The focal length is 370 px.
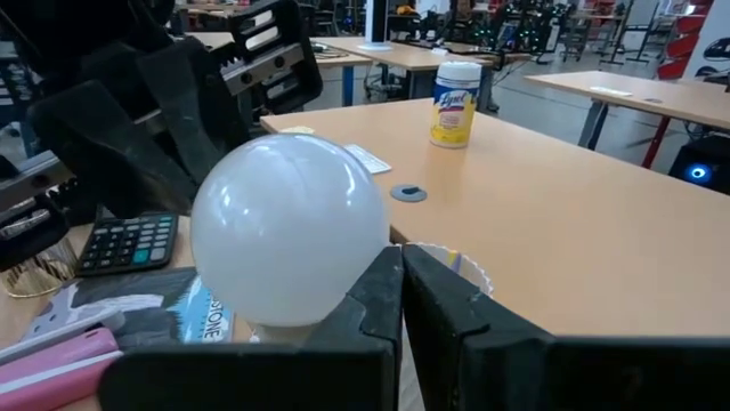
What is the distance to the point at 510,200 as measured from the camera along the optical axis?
72.7 centimetres

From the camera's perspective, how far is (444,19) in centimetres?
336.9

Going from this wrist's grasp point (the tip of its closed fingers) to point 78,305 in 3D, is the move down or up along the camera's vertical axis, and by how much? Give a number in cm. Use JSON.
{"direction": "down", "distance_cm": 10.4}

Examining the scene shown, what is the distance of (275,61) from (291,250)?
0.434 ft

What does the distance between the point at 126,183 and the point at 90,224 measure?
0.561m

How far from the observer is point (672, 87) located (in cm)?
199.6

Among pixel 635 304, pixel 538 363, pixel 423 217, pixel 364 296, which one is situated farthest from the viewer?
pixel 423 217

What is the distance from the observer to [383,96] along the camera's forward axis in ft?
11.447

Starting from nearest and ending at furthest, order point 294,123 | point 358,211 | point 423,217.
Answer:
point 358,211 → point 423,217 → point 294,123

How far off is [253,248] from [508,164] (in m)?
0.874

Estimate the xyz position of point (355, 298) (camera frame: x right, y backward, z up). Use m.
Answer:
(-0.002, -0.072, -0.019)

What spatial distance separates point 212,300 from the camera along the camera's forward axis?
44.8cm

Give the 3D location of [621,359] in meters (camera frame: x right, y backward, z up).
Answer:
(0.024, -0.034, -0.014)

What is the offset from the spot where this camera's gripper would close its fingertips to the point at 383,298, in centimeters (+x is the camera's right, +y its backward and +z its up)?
(-0.7, 3.8, 0.0)

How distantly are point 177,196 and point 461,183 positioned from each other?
0.703 m

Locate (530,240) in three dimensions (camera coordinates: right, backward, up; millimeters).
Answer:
(277, -608, -64)

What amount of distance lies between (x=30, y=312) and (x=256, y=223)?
0.504 m

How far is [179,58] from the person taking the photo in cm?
15.7

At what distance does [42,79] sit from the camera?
157mm

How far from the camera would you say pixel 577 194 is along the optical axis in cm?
76.3

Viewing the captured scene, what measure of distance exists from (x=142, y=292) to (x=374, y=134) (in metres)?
0.737

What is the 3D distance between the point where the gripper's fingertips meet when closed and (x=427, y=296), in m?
0.034

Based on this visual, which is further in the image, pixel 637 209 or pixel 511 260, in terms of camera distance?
pixel 637 209

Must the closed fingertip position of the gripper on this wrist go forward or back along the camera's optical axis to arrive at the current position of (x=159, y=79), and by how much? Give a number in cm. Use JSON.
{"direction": "forward", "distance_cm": 4.5}

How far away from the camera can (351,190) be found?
0.116 metres

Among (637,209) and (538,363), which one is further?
(637,209)

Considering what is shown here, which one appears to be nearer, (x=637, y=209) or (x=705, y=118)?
(x=637, y=209)
